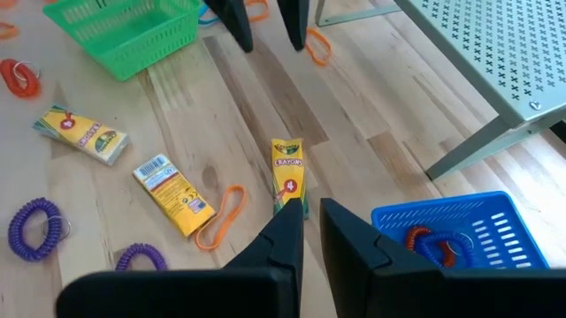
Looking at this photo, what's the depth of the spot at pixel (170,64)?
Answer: Maybe 0.396 m.
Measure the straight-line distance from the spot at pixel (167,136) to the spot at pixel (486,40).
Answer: About 0.358 m apart.
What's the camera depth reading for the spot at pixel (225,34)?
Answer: Looks like 0.437 m.
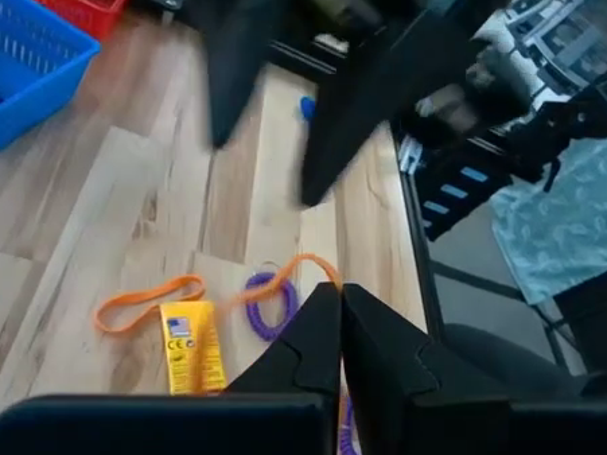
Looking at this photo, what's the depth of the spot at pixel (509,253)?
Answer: Maybe 2.592 m.
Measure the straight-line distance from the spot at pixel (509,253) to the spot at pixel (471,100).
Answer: About 2.673 m apart.
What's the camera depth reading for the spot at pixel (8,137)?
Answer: Looks like 0.306 m.
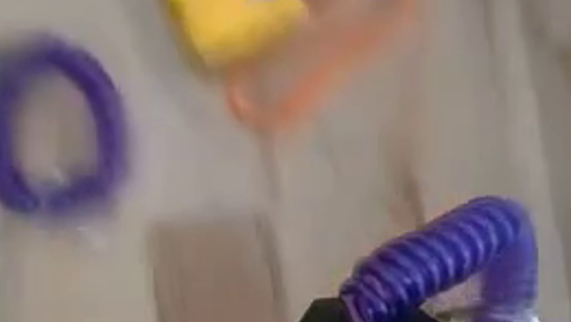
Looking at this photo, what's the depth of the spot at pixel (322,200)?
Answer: Maybe 0.228 m.
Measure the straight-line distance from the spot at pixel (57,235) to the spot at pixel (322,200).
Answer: About 0.083 m apart.
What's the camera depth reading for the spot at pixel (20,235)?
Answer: Looks like 0.220 m.
